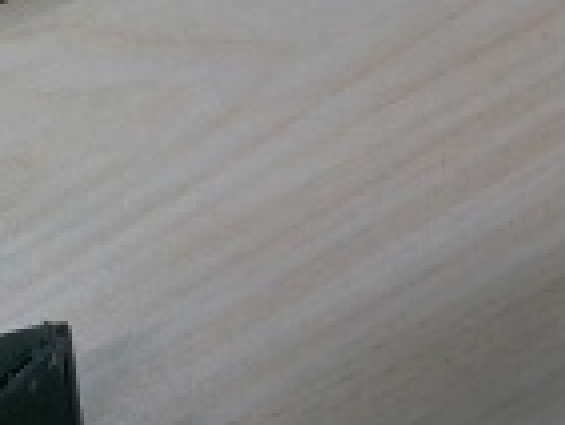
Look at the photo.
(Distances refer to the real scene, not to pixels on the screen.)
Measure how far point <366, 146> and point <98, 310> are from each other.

42 millimetres.

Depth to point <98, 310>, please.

116 millimetres.

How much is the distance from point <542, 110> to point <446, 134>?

15 millimetres.

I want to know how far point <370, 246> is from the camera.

116 millimetres.

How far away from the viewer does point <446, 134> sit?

124 millimetres.

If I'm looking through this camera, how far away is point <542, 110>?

123 millimetres.

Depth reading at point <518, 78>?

127 millimetres.

